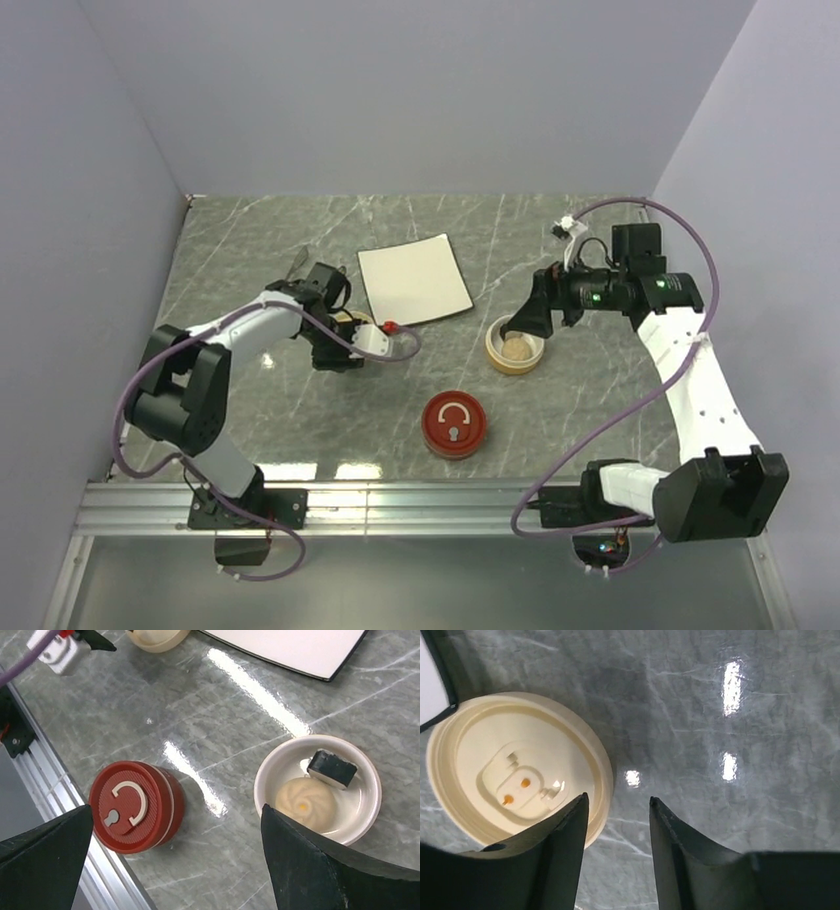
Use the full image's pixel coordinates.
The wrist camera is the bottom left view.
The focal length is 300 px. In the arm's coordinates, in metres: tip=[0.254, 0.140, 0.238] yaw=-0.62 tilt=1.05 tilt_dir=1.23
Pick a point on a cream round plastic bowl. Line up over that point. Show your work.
Cream round plastic bowl: pixel (360, 815)
Spot straight below the gripper: (266, 811)
Error right in the image ≈ 0.095 m
Error up in the image ≈ -0.004 m
Image right, in the arm's axes = (cos(yaw), sin(yaw)) = (cos(-0.62), sin(-0.62)) = (0.814, -0.581)
Image up, in the arm's axes = (-sin(yaw), cos(yaw)) = (0.581, 0.814)
Move = error right * image right + error up * image up = 0.095 * (0.814, -0.581) + (-0.004) * (0.581, 0.814) = (0.075, -0.058) m
Goal = tip + move = (0.254, 0.140) + (0.075, -0.058) = (0.329, 0.082) m
Distance to move = sqrt(0.075^2 + (-0.058)^2) = 0.095 m
Lined up already (within 0.02 m)? 0.095 >= 0.02, so no
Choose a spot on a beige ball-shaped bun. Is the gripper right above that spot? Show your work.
Beige ball-shaped bun: pixel (304, 802)
Spot straight below the gripper: (266, 811)
Error right in the image ≈ 0.047 m
Error up in the image ≈ 0.009 m
Image right, in the arm's axes = (cos(yaw), sin(yaw)) = (cos(-0.62), sin(-0.62)) = (0.814, -0.581)
Image up, in the arm's axes = (-sin(yaw), cos(yaw)) = (0.581, 0.814)
Move = error right * image right + error up * image up = 0.047 * (0.814, -0.581) + 0.009 * (0.581, 0.814) = (0.043, -0.020) m
Goal = tip + move = (0.254, 0.140) + (0.043, -0.020) = (0.297, 0.120) m
Distance to move = sqrt(0.043^2 + (-0.020)^2) = 0.047 m
Lined up (within 0.02 m)? 0.047 >= 0.02, so no
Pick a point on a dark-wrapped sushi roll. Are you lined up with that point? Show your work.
Dark-wrapped sushi roll: pixel (331, 766)
Spot straight below the gripper: (266, 811)
Error right in the image ≈ 0.073 m
Error up in the image ≈ 0.041 m
Image right, in the arm's axes = (cos(yaw), sin(yaw)) = (cos(-0.62), sin(-0.62)) = (0.814, -0.581)
Image up, in the arm's axes = (-sin(yaw), cos(yaw)) = (0.581, 0.814)
Move = error right * image right + error up * image up = 0.073 * (0.814, -0.581) + 0.041 * (0.581, 0.814) = (0.083, -0.009) m
Goal = tip + move = (0.254, 0.140) + (0.083, -0.009) = (0.337, 0.131) m
Distance to move = sqrt(0.083^2 + (-0.009)^2) = 0.083 m
Lined up (within 0.02 m)? 0.083 >= 0.02, so no
